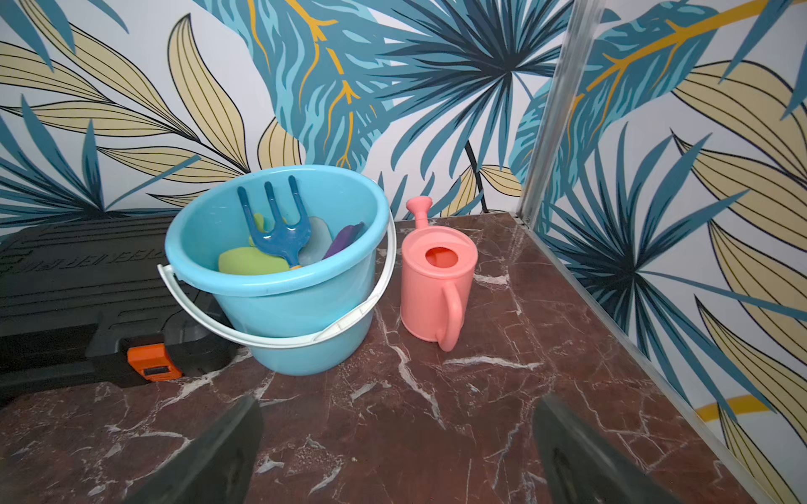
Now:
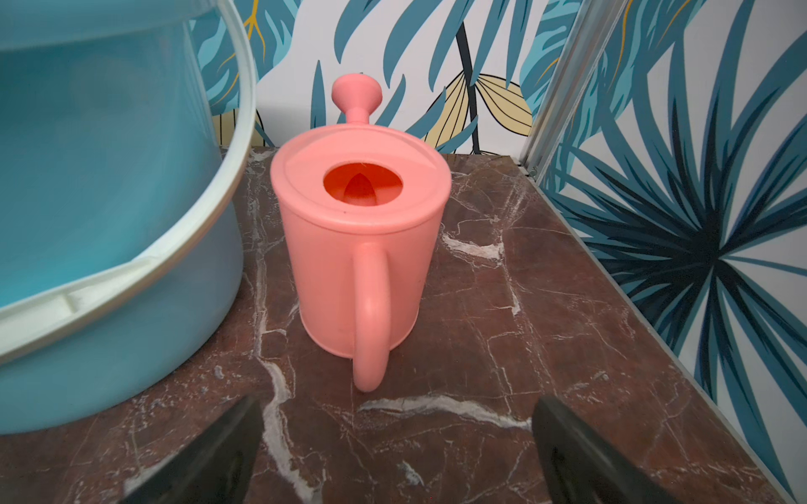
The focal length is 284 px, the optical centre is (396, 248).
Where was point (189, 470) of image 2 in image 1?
on the gripper
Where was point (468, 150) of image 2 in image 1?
[479, 211]
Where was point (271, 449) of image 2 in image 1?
[407, 381]
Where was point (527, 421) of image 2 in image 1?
[528, 365]
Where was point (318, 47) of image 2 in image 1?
[381, 164]
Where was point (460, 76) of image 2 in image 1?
[469, 168]
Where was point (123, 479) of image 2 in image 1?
[349, 394]
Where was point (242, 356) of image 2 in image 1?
[380, 344]
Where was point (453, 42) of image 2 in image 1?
[463, 150]
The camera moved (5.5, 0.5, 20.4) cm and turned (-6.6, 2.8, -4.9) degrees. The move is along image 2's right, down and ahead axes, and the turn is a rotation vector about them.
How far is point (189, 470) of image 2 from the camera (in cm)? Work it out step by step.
Match in image 1: it moves with the camera, so can't triangulate
Depth ~ 6.5 cm
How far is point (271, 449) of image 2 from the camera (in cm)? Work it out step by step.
Match in image 1: (407, 381)
Lens distortion: small, but non-square pixels can throw off triangulation
Depth ~ 16.2 cm
